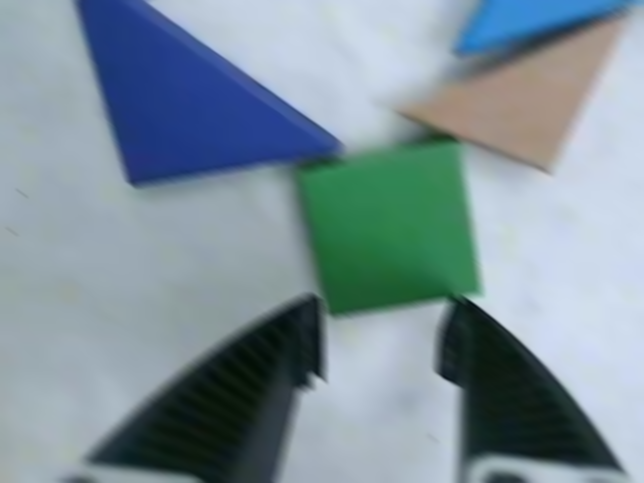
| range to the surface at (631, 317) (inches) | 5.1 |
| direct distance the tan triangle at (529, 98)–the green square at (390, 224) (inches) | 1.5 |
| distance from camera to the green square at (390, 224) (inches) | 4.8 |
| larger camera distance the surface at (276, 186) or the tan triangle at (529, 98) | surface at (276, 186) |
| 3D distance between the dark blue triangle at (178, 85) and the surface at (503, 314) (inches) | 3.5 |
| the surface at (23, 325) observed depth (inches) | 6.0 |
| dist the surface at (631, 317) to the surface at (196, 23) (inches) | 4.7 |
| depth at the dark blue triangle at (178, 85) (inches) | 4.6 |
